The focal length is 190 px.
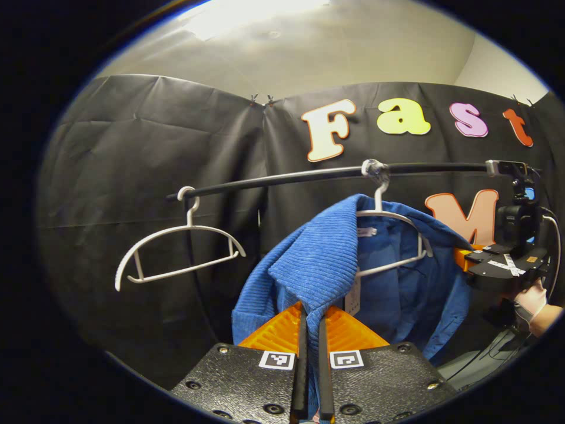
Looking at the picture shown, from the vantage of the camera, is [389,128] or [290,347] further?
[389,128]

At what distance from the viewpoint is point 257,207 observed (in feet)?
2.718

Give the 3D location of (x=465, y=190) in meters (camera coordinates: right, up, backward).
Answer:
(0.628, 0.093, -0.416)

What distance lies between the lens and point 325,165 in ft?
2.424

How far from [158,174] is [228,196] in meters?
0.296

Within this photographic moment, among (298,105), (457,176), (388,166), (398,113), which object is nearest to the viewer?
(388,166)

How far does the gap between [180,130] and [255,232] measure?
1.885ft

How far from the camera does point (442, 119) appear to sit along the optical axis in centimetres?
48.2

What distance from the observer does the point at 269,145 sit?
905 millimetres

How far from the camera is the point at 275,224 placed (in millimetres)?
836

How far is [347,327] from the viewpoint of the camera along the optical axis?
8.8cm

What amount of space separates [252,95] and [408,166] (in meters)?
1.019

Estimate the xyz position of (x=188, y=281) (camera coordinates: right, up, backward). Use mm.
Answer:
(-325, -254, -534)

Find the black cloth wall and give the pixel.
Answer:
(131, 153)

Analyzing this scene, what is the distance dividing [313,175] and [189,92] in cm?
75.4

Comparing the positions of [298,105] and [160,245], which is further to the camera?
[298,105]

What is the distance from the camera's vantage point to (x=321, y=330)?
8.8 centimetres

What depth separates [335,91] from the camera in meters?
0.748
